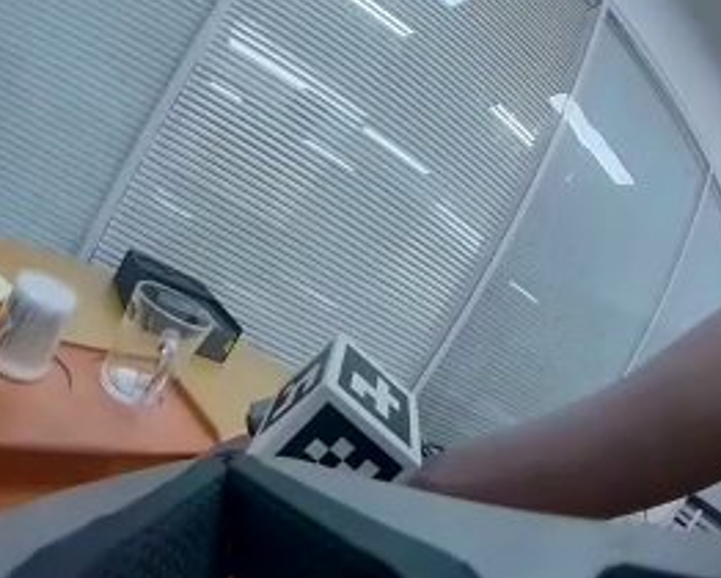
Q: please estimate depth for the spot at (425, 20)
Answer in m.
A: 1.093 meters
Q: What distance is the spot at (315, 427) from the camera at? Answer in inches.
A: 7.7 inches
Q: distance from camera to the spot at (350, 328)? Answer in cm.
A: 123.8 centimeters
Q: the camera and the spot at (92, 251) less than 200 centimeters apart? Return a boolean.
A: True
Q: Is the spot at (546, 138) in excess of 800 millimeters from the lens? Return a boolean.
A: True
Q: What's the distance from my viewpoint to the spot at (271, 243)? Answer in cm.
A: 107.0 centimeters
